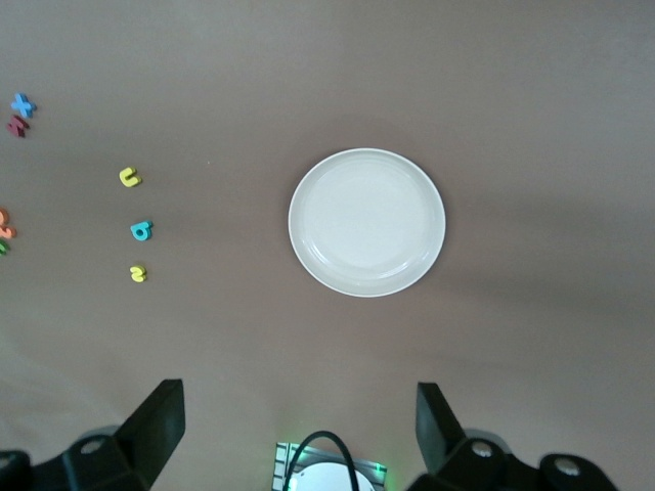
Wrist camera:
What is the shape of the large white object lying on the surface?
It is circular, with a smooth rim.
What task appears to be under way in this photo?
Possibly robotic tabletop manipulation
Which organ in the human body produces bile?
The liver produces bile.
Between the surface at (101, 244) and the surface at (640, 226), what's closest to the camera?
The surface at (640, 226)
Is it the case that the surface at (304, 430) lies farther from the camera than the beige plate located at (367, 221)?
Yep
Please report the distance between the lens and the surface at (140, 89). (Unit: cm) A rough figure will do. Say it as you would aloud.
Fifty-one centimetres
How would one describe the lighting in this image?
The lighting is soft and fairly dim, with faint shadows on the surface.
